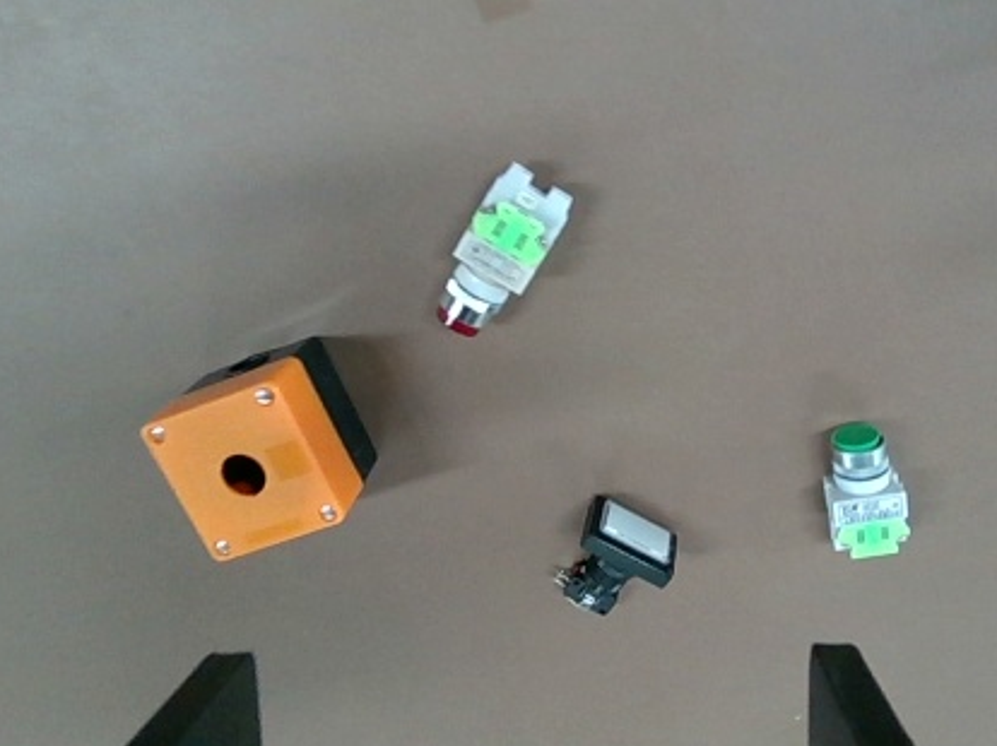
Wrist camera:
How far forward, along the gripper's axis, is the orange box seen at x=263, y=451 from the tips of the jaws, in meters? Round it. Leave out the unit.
0.26
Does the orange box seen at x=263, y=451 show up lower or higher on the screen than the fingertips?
Higher
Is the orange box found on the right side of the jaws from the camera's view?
Nope
